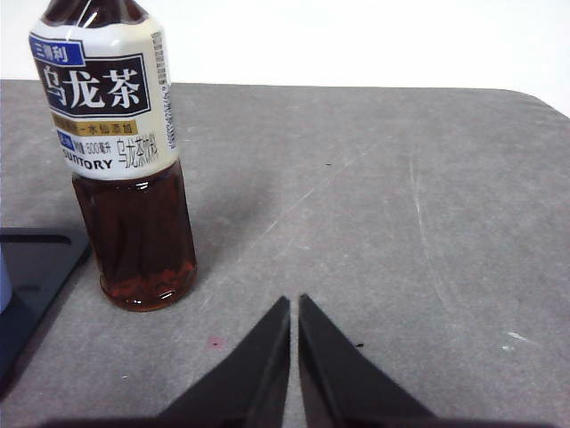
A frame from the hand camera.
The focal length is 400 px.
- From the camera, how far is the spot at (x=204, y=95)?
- 62.1 cm
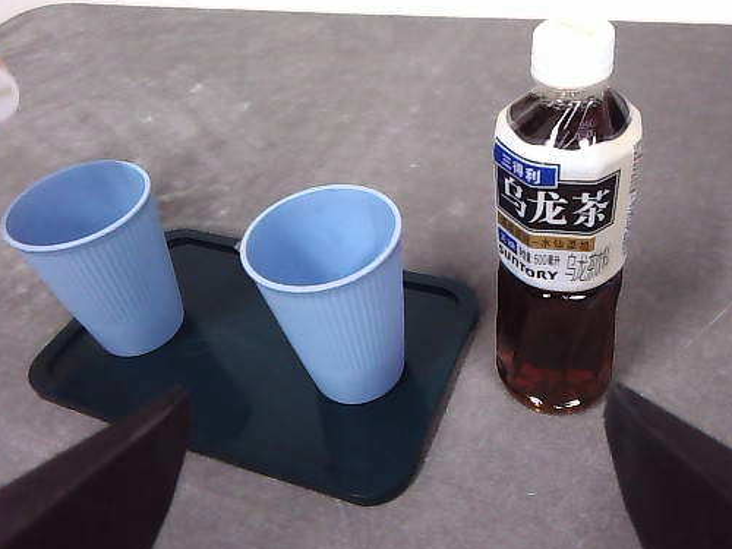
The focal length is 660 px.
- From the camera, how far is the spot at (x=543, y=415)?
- 36.6 cm
